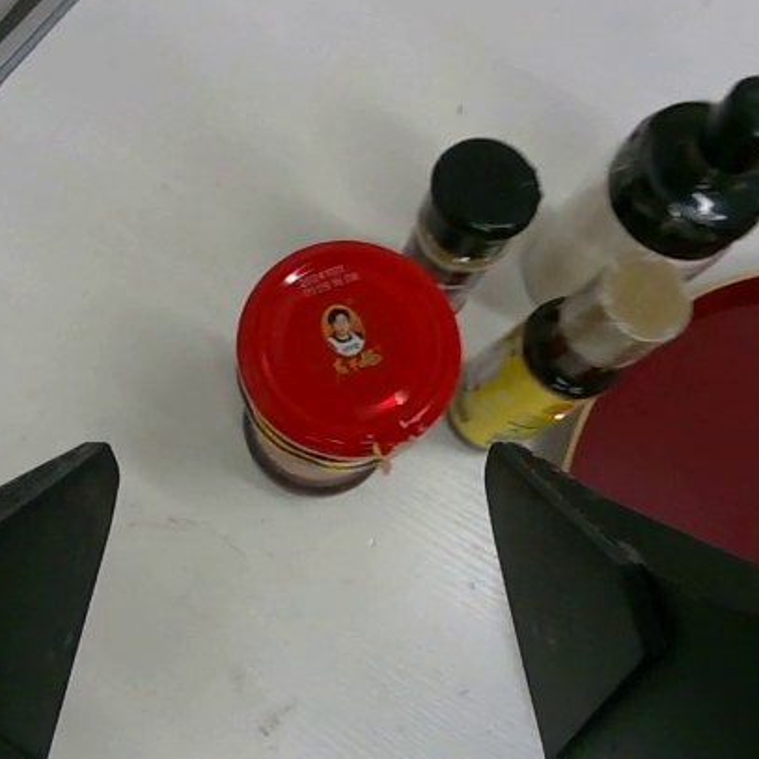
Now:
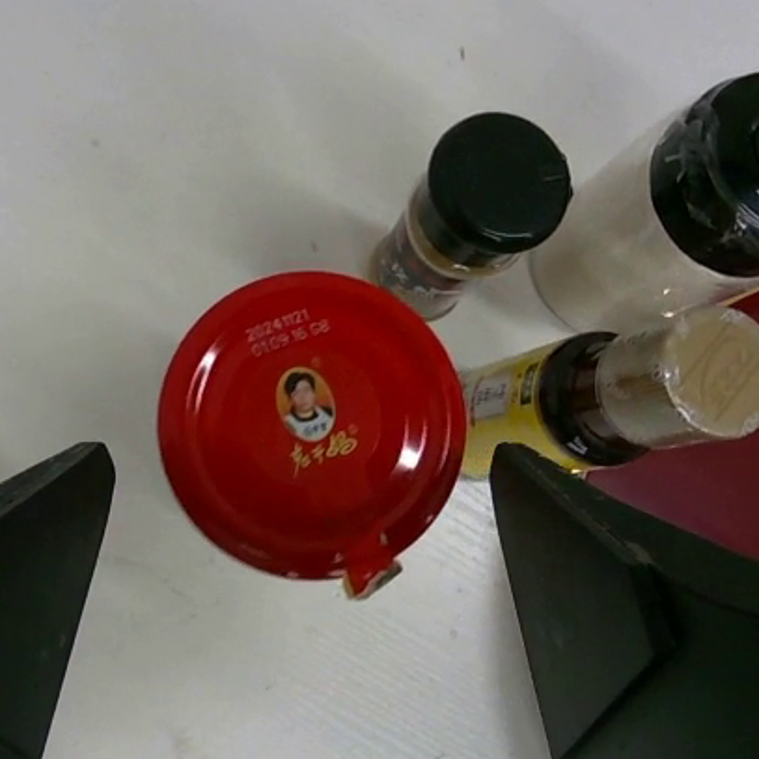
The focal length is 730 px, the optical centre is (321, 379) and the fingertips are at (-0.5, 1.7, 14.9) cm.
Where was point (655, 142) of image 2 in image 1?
[610, 160]
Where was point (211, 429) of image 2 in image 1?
[276, 350]
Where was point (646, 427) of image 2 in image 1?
[602, 348]
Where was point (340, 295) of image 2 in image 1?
[366, 256]
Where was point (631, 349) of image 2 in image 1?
[581, 292]
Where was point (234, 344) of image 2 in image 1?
[290, 289]
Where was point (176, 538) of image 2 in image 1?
[231, 499]
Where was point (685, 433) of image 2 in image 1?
[629, 347]
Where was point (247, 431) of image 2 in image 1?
[302, 350]
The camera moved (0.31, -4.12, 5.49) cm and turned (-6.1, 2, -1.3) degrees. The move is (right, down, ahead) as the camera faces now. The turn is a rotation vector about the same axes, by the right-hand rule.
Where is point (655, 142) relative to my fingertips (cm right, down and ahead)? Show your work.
Match in image 1: (610, 160)
Lens distortion: small
With the camera's turn undone = (610, 160) rotated by (6.1, -2, 1.3) degrees = (597, 82)
Disparity in y = 82 - 142 = -60 px
Pixels from centre = 82 - 379 = -297 px
Depth = (focal length * move down - pixels from centre * move ahead) / disparity = (730 * (-4.12) - (-297) * 5.49) / (-60) = (-3007.6 - (-1630.53)) / (-60) = -1377.07 / (-60) = 23.0 cm
Right of the camera: about 10.6 cm
Down from the camera: about -7.6 cm
From the fingertips = (right, down, depth) - fingertips = (10.6, -7.6, 23.0) - (-0.5, 1.7, 14.9) = (11.1, -9.3, 8.1) cm
Would closing now pinch that exact spot? no
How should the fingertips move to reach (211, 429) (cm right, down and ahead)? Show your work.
Match in image 1: (276, 350)
Lens distortion: small
With the camera's turn undone = (276, 350) rotated by (6.1, -2, 1.3) degrees = (251, 270)
Disparity in y = 270 - 429 = -159 px
Pixels from centre = 270 - 379 = -109 px
Depth = (focal length * move down - pixels from centre * move ahead) / disparity = (730 * (-4.12) - (-109) * 5.49) / (-159) = (-3007.6 - (-598.41)) / (-159) = -2409.19 / (-159) = 15.2 cm
Right of the camera = (x - centre x) * depth / focal length = (211 - 321) * 15.2 / 730 = -2.3 cm
Down from the camera = (y - centre y) * depth / focal length = (429 - 379) * 15.2 / 730 = 1.0 cm
From the fingertips = (right, down, depth) - fingertips = (-2.3, 1.0, 15.2) - (-0.5, 1.7, 14.9) = (-1.8, -0.7, 0.3) cm
Would closing now pinch that exact spot? maybe
